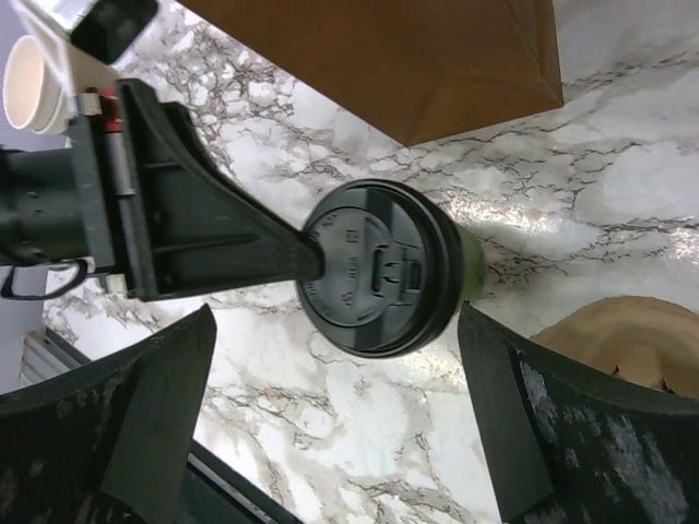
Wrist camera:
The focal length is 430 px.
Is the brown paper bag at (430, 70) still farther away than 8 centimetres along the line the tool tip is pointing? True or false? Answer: True
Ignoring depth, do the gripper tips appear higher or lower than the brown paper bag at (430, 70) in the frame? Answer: Lower
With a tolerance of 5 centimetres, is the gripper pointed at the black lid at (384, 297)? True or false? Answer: True
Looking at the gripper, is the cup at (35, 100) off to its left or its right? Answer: Left
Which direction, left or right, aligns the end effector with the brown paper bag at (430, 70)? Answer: Right
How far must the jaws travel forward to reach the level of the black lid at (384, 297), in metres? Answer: 0.033 metres
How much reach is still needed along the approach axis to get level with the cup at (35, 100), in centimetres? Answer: 31.2 centimetres
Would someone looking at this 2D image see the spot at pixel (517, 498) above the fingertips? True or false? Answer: False
